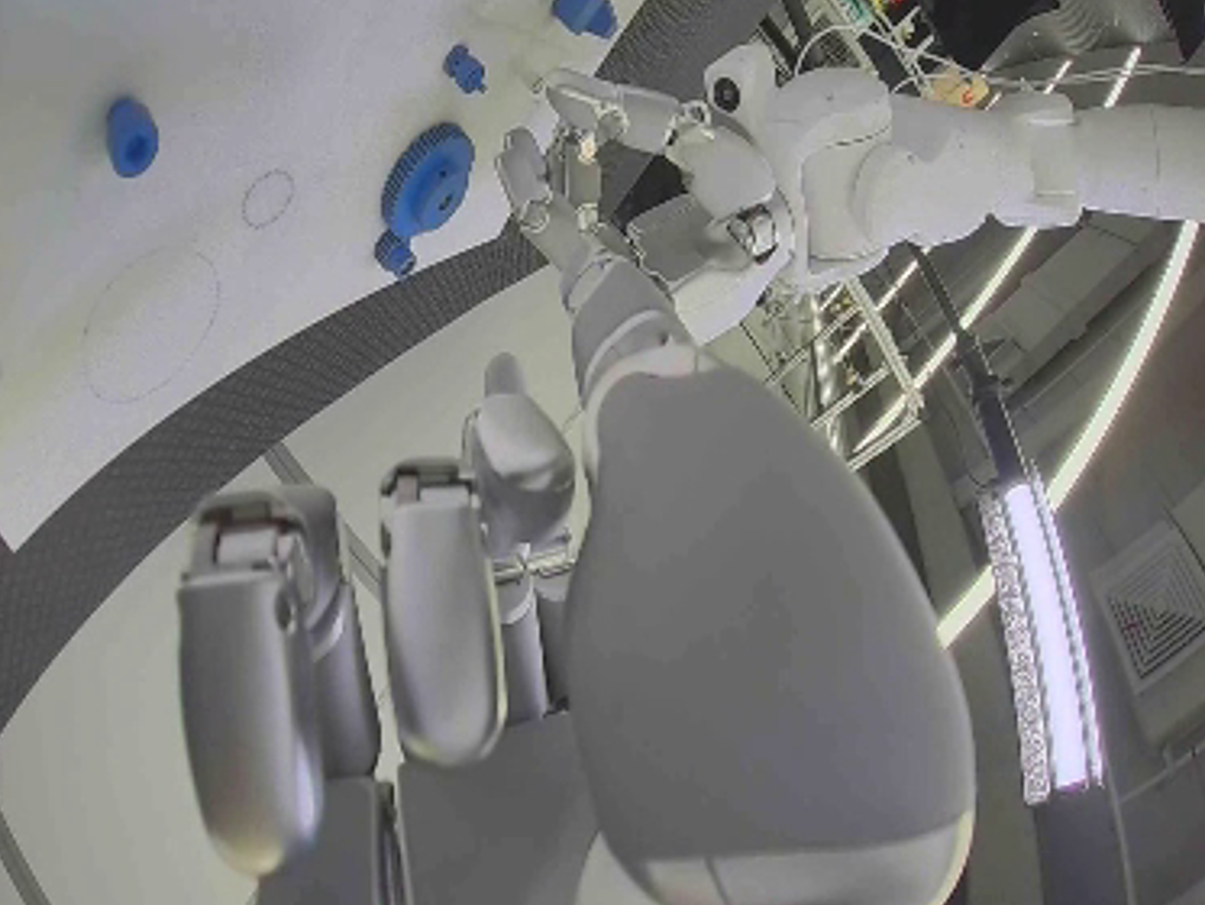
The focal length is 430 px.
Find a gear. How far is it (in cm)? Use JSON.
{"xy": [431, 179], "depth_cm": 20.8}
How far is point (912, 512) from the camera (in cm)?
217.2
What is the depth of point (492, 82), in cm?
20.8
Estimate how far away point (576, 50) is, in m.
0.247
